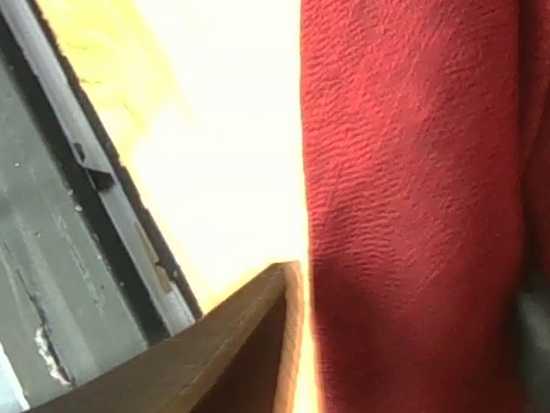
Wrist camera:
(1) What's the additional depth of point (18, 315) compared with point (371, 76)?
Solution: 233 mm
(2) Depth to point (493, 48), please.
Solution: 117 mm
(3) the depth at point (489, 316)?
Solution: 127 mm
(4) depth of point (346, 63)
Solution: 126 mm
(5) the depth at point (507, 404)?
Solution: 131 mm
